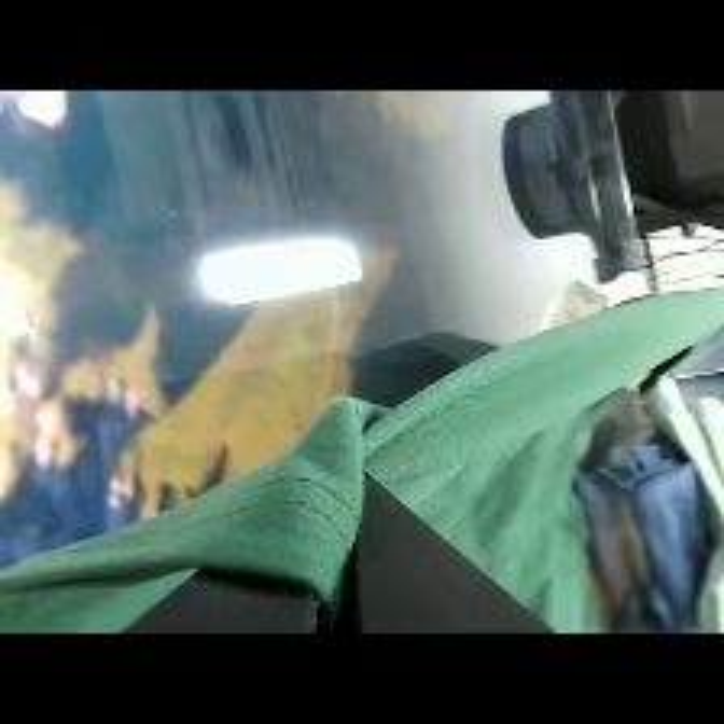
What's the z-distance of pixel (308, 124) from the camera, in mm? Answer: 505
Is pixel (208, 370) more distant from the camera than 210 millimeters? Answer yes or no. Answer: yes
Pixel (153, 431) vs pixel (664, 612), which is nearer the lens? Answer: pixel (153, 431)
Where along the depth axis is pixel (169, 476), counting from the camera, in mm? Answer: 378
